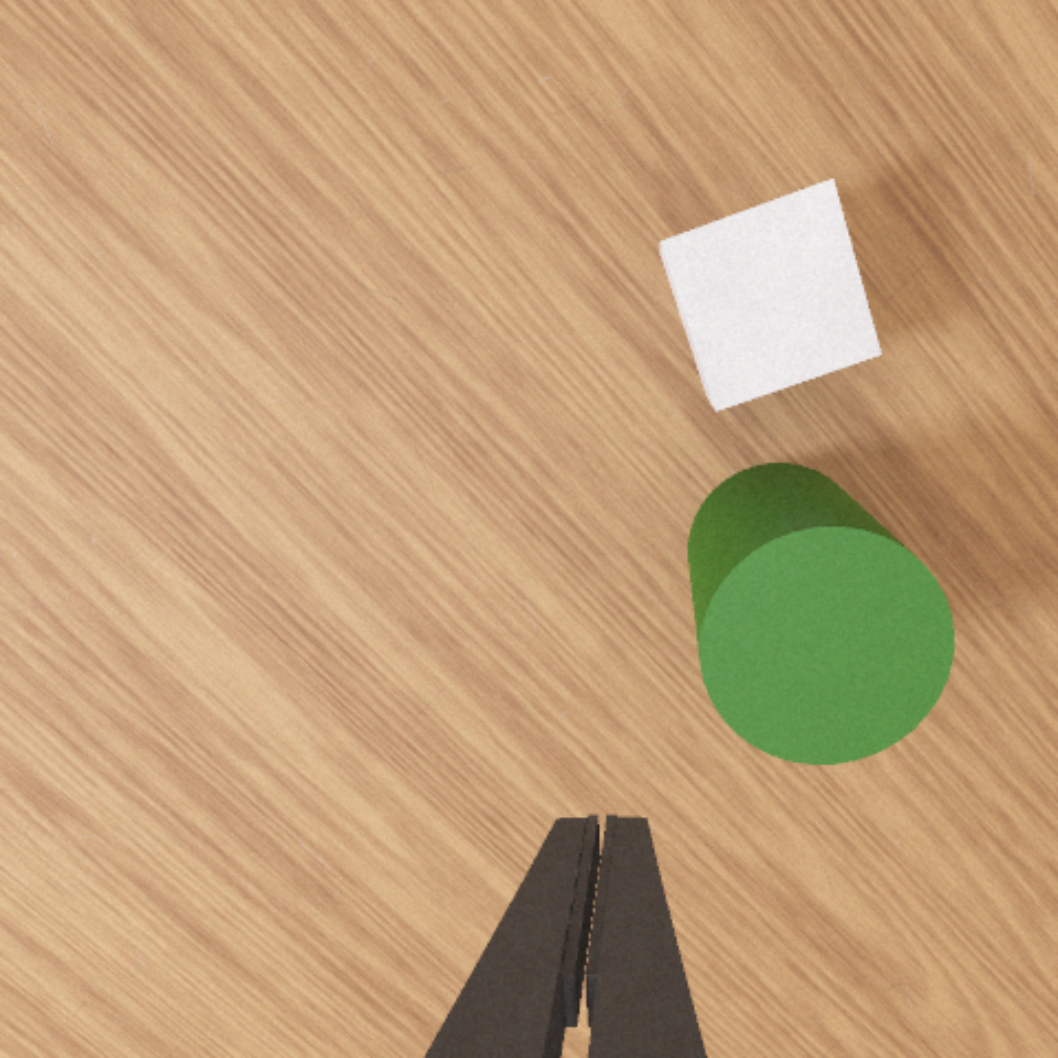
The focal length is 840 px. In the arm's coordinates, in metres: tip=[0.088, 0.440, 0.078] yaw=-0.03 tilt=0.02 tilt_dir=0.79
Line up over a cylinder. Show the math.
Cylinder: pixel (812, 618)
Where the gripper would land: (638, 526)
Gap right in the picture ≈ 0.040 m
Gap up in the picture ≈ -0.002 m
Picture right, in the arm's axes = (cos(yaw), sin(yaw)) = (cos(-0.03), sin(-0.03)) = (1.000, -0.030)
Picture up, in the arm's axes = (-sin(yaw), cos(yaw)) = (0.030, 1.000)
Move = gap right × picture right + gap up × picture up = 0.040 × (1.000, -0.030) + (-0.002) × (0.030, 1.000) = (0.040, -0.003) m
Target = tip + move = (0.088, 0.440) + (0.040, -0.003) = (0.128, 0.437) m
Length of the move = √(0.040² + (-0.003)²) = 0.040 m
Lined up before the move (within 0.02 m)? 0.040 ≥ 0.02, so no
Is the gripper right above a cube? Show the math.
Cube: pixel (770, 296)
Where the gripper would land: (638, 526)
Gap right in the picture ≈ 0.036 m
Gap up in the picture ≈ 0.067 m
Picture right, in the arm's axes = (cos(yaw), sin(yaw)) = (cos(-0.03), sin(-0.03)) = (1.000, -0.030)
Picture up, in the arm's axes = (-sin(yaw), cos(yaw)) = (0.030, 1.000)
Move = gap right × picture right + gap up × picture up = 0.036 × (1.000, -0.030) + 0.067 × (0.030, 1.000) = (0.038, 0.066) m
Target = tip + move = (0.088, 0.440) + (0.038, 0.066) = (0.126, 0.506) m
Length of the move = √(0.038² + 0.066²) = 0.076 m
Lined up (within 0.02 m)? 0.076 ≥ 0.02, so no
